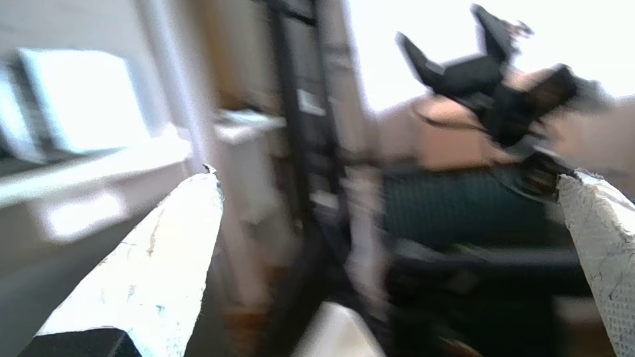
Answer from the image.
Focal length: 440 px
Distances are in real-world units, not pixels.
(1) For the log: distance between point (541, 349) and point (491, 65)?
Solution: 41.7in
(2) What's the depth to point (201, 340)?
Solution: 24.8in
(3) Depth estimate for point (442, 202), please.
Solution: 44.1in
